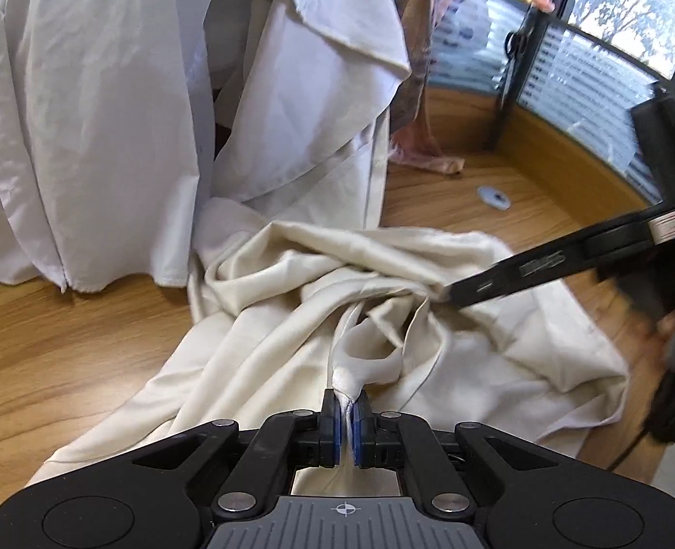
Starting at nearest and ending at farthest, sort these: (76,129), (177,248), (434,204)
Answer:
(76,129) < (177,248) < (434,204)

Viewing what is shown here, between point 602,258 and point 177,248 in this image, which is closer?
point 602,258

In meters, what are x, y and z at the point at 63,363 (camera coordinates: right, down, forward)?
(-0.230, 0.070, 0.230)

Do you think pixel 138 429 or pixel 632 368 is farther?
pixel 632 368

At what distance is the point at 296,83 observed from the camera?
34.1 cm

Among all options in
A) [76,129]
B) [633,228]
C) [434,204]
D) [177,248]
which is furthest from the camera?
[434,204]

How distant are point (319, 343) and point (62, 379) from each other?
21.6 cm

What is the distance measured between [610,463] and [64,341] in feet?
1.72

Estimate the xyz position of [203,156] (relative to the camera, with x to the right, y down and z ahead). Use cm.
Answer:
(-14.2, -12.7, 35.0)

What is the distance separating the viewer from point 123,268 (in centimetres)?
29.5

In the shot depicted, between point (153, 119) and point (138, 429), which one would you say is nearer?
point (138, 429)

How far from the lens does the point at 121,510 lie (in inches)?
1.91

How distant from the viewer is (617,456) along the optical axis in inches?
9.62

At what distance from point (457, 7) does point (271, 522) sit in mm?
676

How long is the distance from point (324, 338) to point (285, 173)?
9.00 inches

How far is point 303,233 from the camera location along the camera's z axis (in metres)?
0.30

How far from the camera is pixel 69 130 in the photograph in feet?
0.71

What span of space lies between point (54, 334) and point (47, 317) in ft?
0.09

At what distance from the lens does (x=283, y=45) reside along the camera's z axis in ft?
0.99

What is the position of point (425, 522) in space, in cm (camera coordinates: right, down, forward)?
(1.5, 4.3, 5.1)

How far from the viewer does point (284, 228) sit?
1.005 feet

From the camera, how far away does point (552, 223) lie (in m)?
0.55

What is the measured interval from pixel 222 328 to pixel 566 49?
2.473 ft
